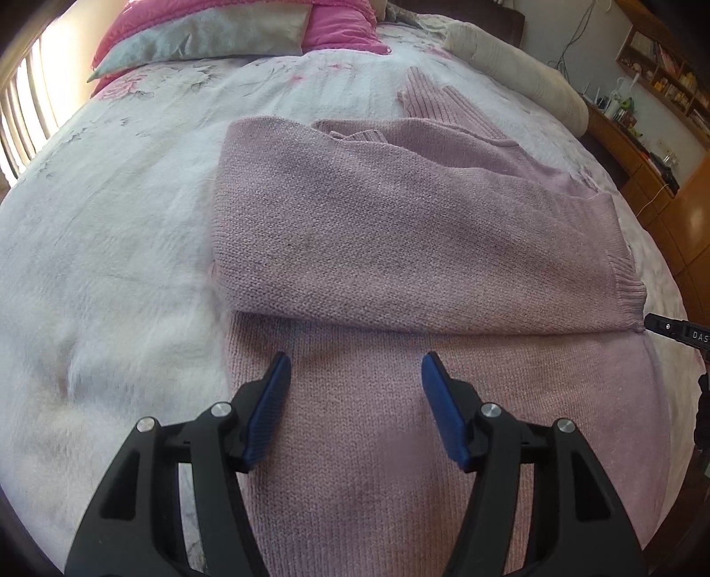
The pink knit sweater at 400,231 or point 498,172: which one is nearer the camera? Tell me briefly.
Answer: It's the pink knit sweater at 400,231.
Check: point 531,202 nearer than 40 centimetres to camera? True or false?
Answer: true
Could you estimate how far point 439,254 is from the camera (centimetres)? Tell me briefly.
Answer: The depth is 16.3 centimetres.
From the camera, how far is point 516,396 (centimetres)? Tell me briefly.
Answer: Point 516,396 sits about 13.2 centimetres away.
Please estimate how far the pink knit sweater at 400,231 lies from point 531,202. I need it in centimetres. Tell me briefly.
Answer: They're about 16.9 centimetres apart.
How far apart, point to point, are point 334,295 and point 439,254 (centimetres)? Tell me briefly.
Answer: 7.2 centimetres or so.
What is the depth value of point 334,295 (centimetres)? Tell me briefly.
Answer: Point 334,295 sits about 13.8 centimetres away.
